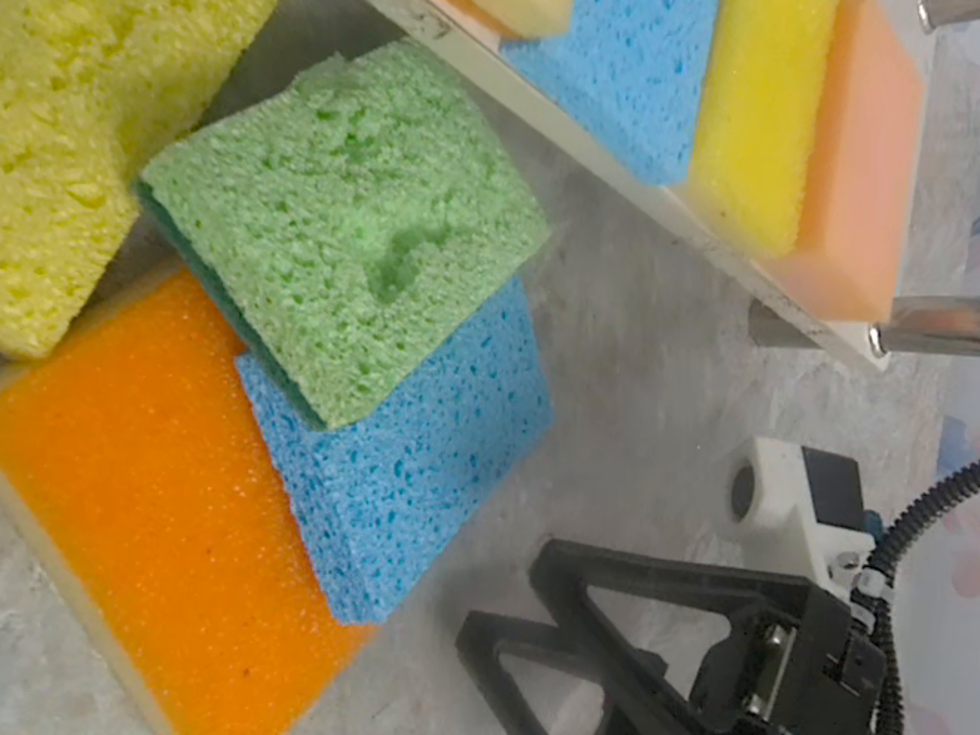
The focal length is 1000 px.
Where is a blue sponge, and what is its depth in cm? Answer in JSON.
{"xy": [622, 72], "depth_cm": 27.7}
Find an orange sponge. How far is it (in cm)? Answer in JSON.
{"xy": [118, 449], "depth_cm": 23.4}
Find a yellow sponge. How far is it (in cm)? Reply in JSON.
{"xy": [760, 101], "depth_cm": 33.1}
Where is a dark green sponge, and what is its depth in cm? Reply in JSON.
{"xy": [345, 207], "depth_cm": 25.3}
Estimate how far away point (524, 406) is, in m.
0.347
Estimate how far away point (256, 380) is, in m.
0.252
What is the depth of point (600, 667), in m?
0.282
